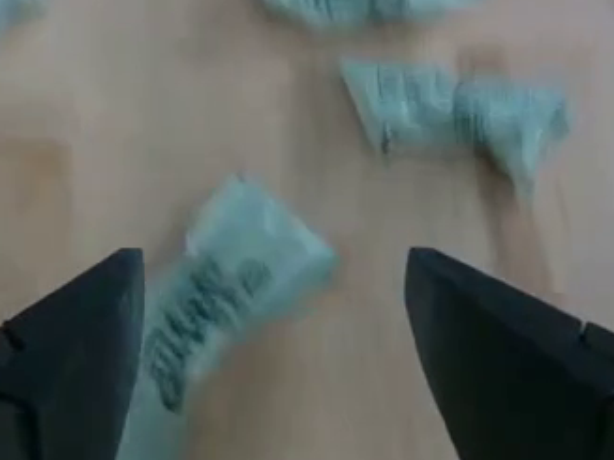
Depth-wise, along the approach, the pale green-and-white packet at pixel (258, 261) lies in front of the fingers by 1cm.
